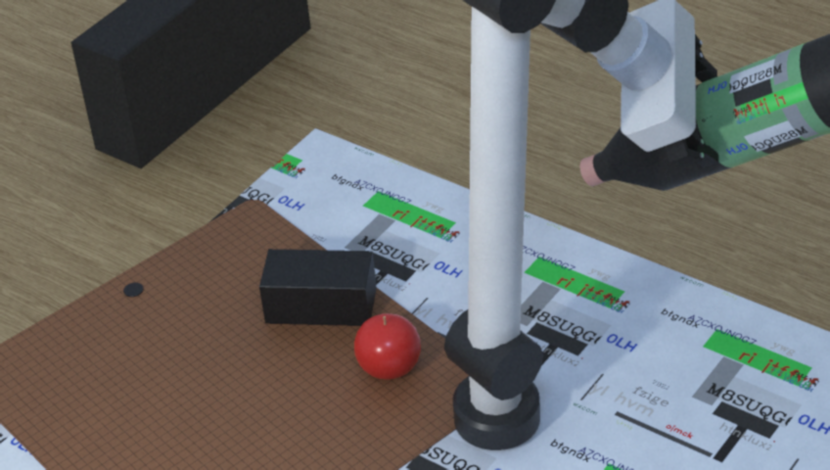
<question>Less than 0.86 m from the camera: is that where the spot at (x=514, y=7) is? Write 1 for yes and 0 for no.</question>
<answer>0</answer>
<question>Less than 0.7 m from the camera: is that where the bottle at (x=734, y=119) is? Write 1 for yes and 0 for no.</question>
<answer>0</answer>
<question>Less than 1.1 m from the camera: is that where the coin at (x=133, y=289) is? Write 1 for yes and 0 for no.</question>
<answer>0</answer>
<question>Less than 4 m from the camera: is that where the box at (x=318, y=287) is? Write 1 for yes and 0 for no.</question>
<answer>1</answer>
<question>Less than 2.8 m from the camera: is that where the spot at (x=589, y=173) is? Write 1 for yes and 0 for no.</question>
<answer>1</answer>
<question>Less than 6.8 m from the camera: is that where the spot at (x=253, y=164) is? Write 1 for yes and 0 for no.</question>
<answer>1</answer>
